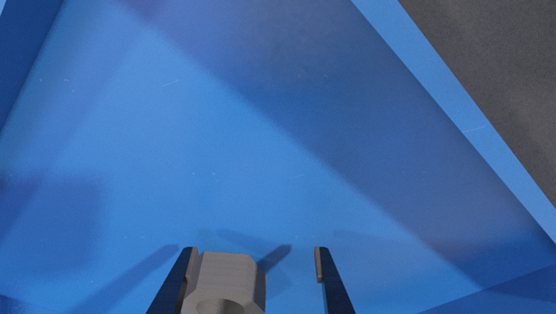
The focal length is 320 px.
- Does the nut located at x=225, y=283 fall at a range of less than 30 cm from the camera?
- yes
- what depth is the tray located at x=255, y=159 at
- Estimated at 12.3 cm.
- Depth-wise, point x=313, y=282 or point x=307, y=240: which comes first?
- Point x=307, y=240 is closer to the camera.
